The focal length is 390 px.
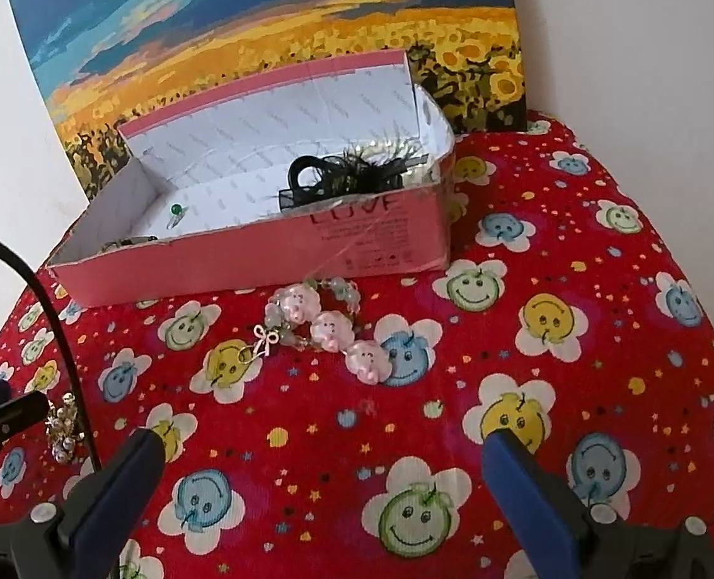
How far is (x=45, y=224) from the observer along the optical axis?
0.49 m

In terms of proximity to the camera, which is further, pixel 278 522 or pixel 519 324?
pixel 519 324

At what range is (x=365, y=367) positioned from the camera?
168mm

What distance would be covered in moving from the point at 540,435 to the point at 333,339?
4.00 inches

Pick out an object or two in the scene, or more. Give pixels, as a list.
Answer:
- pink bead bracelet (321, 325)

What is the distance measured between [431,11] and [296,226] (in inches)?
9.52

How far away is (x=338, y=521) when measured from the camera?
0.13 m

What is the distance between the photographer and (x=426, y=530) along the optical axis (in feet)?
0.39

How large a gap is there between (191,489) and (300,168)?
0.622 ft

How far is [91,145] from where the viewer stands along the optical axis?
347mm

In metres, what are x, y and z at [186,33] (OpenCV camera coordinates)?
(-0.151, -0.245, 0.278)

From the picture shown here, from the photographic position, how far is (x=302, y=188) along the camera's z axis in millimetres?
219

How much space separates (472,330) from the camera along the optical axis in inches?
6.96

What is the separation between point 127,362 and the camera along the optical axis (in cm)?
20.4

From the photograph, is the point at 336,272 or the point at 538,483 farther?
the point at 336,272

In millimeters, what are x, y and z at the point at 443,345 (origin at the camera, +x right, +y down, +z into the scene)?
(40, 25, 175)

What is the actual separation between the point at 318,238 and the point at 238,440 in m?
0.10

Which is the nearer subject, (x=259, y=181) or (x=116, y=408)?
(x=116, y=408)
